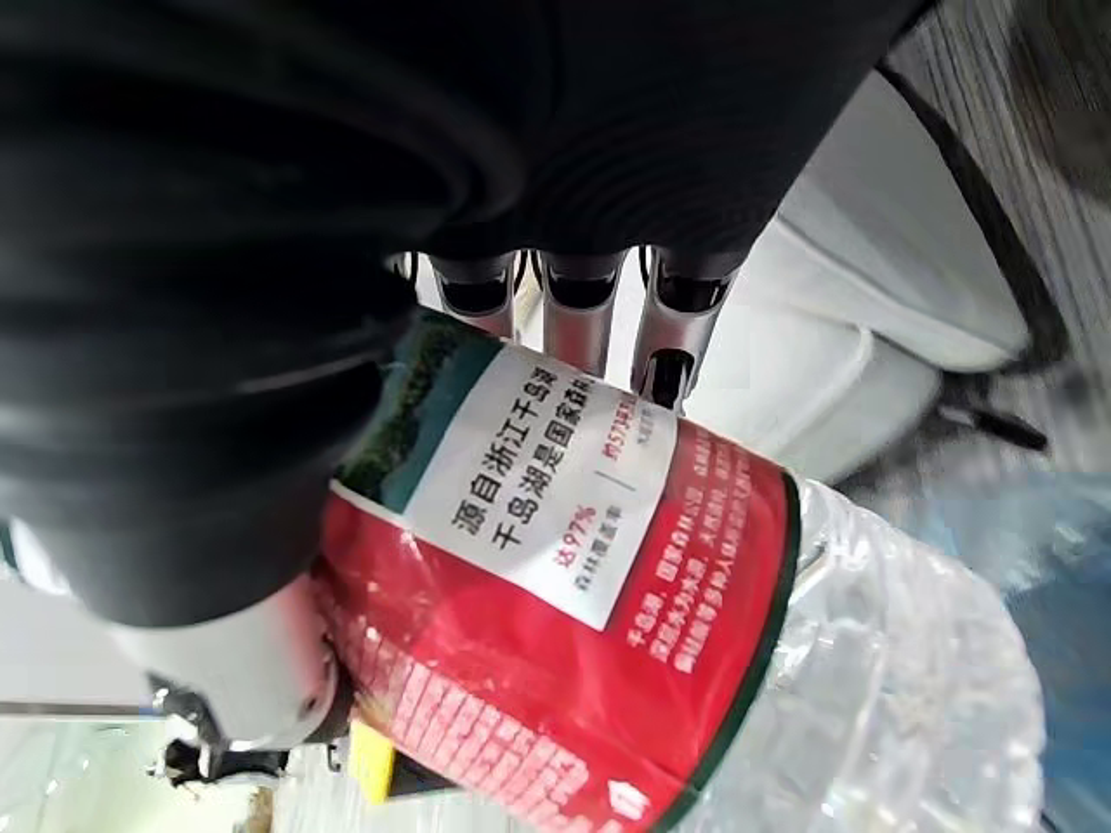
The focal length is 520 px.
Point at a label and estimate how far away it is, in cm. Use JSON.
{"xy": [568, 669], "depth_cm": 7.9}
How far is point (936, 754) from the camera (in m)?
0.078
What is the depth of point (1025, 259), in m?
0.557
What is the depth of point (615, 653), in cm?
7.9
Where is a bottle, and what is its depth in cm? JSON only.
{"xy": [622, 629], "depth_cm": 8.0}
